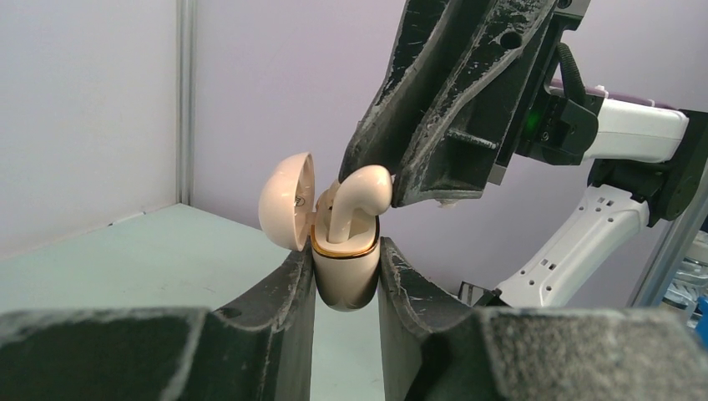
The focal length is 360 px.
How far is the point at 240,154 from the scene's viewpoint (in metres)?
0.86

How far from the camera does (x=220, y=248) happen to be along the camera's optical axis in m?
0.73

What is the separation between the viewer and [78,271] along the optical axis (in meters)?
0.59

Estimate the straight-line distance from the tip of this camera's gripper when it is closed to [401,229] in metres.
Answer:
0.64

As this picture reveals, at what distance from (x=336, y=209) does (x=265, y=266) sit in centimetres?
62.2

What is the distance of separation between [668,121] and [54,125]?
876 mm

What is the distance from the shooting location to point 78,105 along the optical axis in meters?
0.64

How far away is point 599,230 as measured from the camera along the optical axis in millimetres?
401

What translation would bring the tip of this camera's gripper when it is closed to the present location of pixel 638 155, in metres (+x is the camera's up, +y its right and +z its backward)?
(0.064, 0.292, -0.216)

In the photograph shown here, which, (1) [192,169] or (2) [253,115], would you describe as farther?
(1) [192,169]

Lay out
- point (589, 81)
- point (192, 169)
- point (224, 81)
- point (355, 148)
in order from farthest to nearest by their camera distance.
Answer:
point (192, 169) > point (224, 81) > point (589, 81) > point (355, 148)

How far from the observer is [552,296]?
0.39 meters

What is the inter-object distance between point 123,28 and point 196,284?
510mm

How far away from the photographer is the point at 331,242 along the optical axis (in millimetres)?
113

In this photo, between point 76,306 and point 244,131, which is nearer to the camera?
point 76,306

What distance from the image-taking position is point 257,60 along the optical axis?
2.589ft

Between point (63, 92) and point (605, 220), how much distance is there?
2.767 ft

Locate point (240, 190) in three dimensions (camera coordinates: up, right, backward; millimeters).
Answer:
(28, -287, -890)

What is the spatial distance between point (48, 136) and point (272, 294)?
0.74 metres

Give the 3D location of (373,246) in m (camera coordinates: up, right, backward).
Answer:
(-0.014, 0.005, -0.114)

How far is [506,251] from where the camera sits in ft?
2.36

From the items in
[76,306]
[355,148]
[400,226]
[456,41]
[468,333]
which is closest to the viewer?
[468,333]

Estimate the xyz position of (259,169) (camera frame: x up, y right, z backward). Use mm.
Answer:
(77, -232, -857)

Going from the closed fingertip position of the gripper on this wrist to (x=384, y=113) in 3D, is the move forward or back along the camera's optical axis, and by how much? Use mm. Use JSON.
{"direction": "back", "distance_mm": 30}

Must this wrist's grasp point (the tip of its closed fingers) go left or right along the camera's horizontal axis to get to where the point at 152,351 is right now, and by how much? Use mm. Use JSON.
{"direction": "left", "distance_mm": 16}

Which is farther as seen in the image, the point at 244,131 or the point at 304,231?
the point at 244,131

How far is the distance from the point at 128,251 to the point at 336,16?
0.60 meters
